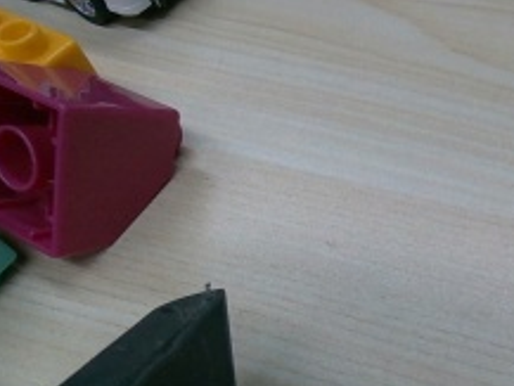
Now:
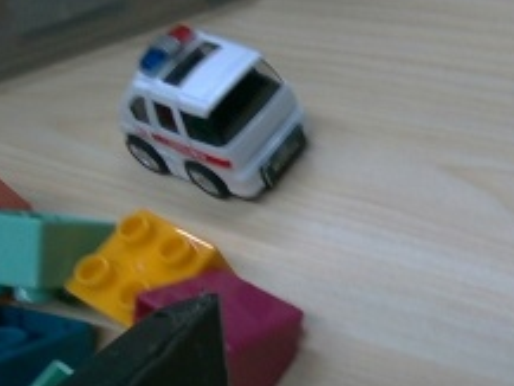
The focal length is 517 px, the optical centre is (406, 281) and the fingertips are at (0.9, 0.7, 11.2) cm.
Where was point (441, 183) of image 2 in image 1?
[357, 12]
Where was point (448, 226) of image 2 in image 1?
[363, 51]
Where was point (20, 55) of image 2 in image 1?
out of view
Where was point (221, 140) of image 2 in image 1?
out of view
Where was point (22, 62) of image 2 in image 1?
out of view
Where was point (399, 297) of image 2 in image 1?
[302, 117]
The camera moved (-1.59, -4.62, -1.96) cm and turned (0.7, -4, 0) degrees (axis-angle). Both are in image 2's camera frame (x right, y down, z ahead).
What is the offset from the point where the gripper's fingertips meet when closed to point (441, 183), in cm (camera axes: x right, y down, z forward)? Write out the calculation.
Same point in image 1: (357, 12)
Lens distortion: small
Without the rotation = (357, 12) rotated by (-0.7, 4, 0) degrees = (393, 21)
Disparity in y = 21 - 183 = -162 px
Pixels from centre = 21 - 281 = -260 px
Depth = (focal length × move down - pixels from centre × move ahead) / disparity = (517 × (-4.62) - (-260) × (-1.96)) / (-162) = (-2388.54 - 509.6) / (-162) = -2898.14 / (-162) = 17.9 cm
Right of the camera = (x - centre x) × depth / focal length = (441 - 406) × 17.9 / 517 = 1.2 cm
Down from the camera = (y - centre y) × depth / focal length = (183 - 281) × 17.9 / 517 = -3.4 cm
Offset = (right, down, depth) - fingertips = (1.2, -3.4, 17.9) - (0.9, 0.7, 11.2) = (0.3, -4.1, 6.7) cm
Between the fingers? no
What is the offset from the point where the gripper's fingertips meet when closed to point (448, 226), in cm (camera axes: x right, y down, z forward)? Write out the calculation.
Same point in image 1: (363, 51)
Lens distortion: small
Without the rotation = (363, 51) rotated by (-0.7, 4, 0) degrees = (399, 59)
Disparity in y = 59 - 226 = -167 px
Pixels from centre = 59 - 281 = -222 px
Depth = (focal length × move down - pixels from centre × move ahead) / disparity = (517 × (-4.62) - (-222) × (-1.96)) / (-167) = (-2388.54 - 435.12) / (-167) = -2823.66 / (-167) = 16.9 cm
Right of the camera = (x - centre x) × depth / focal length = (448 - 406) × 16.9 / 517 = 1.4 cm
Down from the camera = (y - centre y) × depth / focal length = (226 - 281) × 16.9 / 517 = -1.8 cm
Offset = (right, down, depth) - fingertips = (1.4, -1.8, 16.9) - (0.9, 0.7, 11.2) = (0.5, -2.5, 5.7) cm
Between the fingers? no
